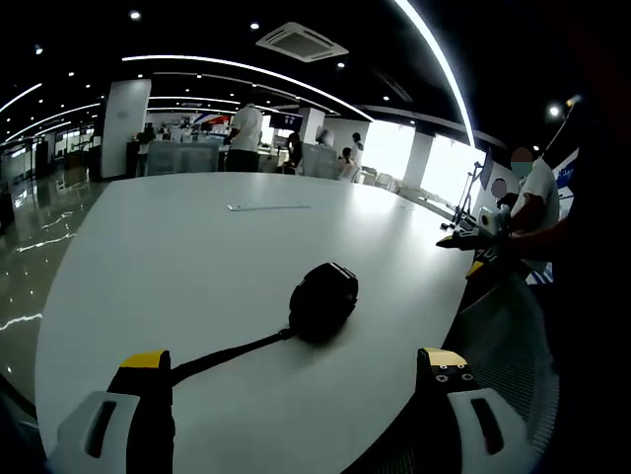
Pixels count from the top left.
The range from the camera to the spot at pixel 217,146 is 1.167 metres.
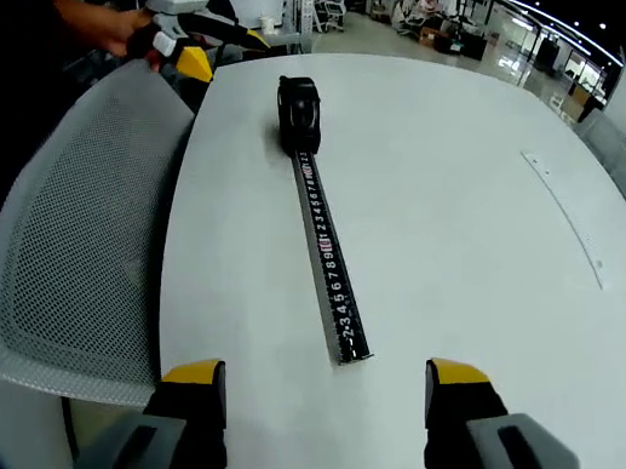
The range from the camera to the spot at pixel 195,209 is 0.262 metres.
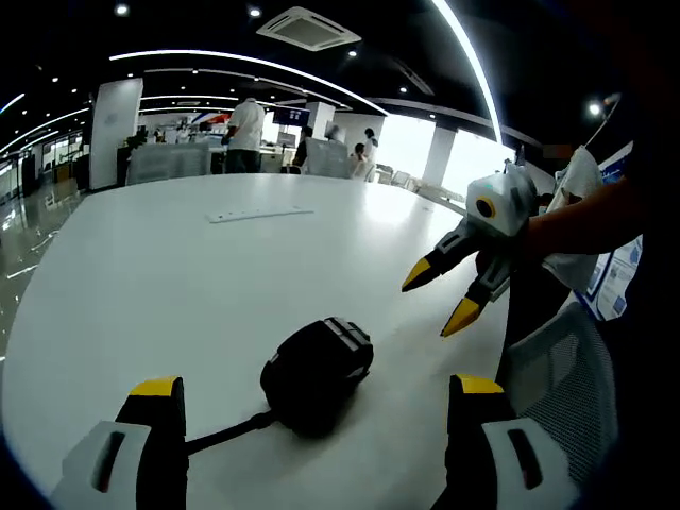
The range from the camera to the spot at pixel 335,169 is 1.632 metres.
